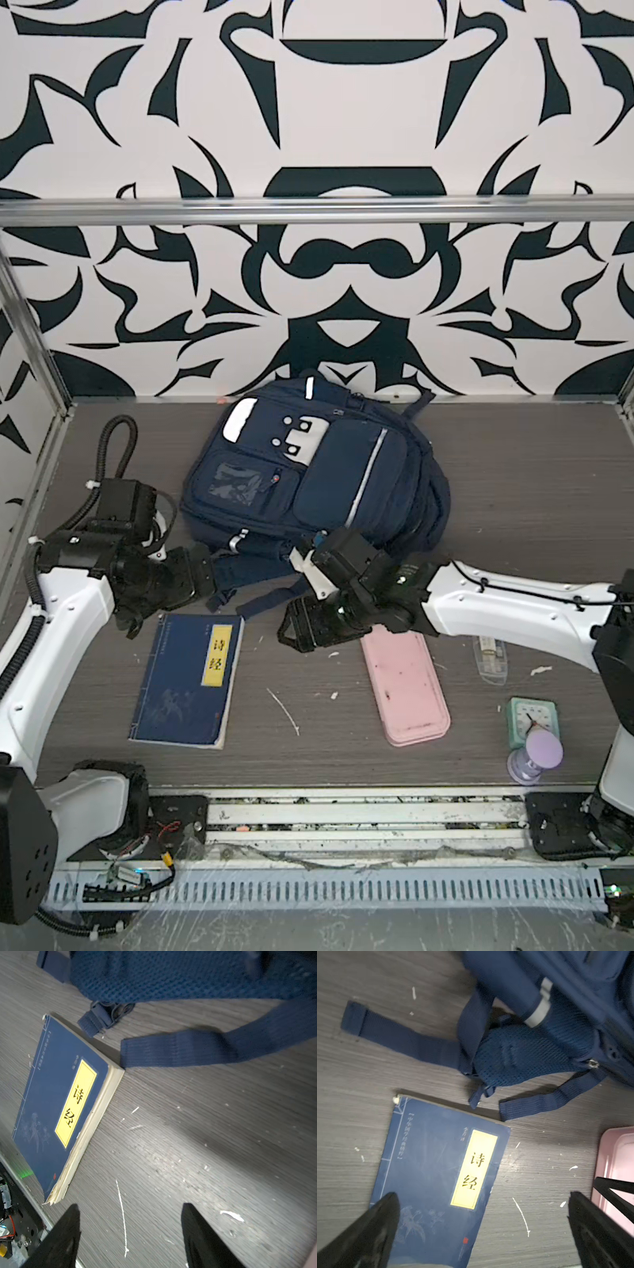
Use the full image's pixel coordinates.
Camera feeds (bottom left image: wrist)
**Question:** What's the planar correction from the current tool axis to the navy book at (x=60, y=1104) in metres?
**Answer:** 0.089 meters left and 0.002 meters up

**Question:** How far past the fingertips, in the pointing direction, is the navy book at (x=60, y=1104) in metres?
**Answer:** 0.123 meters

